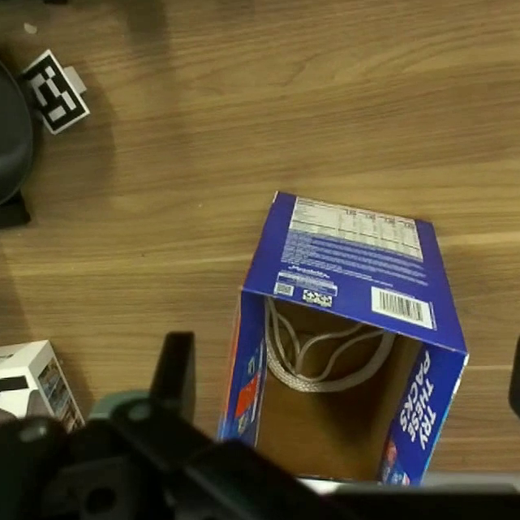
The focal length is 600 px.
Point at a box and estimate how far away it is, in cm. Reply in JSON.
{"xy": [347, 261], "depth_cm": 47.9}
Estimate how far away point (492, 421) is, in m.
0.705
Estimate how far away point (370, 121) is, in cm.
56.8
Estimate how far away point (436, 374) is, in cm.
45.3
